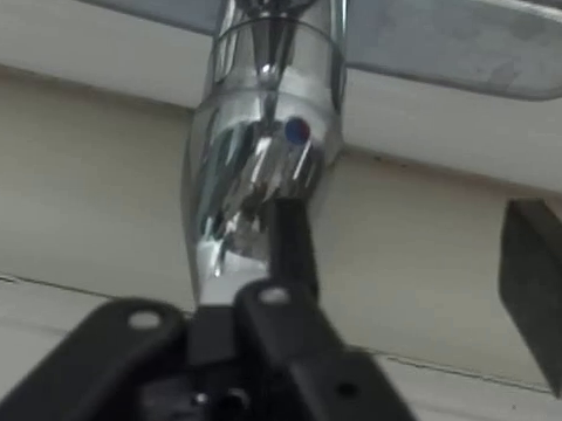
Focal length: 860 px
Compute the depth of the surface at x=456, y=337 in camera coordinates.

~37.3 cm

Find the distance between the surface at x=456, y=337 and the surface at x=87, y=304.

~15.5 cm

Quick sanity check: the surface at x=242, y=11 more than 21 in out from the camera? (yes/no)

no

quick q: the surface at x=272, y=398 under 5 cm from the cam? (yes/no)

no

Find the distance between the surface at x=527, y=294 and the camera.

~15.8 cm

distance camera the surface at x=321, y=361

~10.3 cm

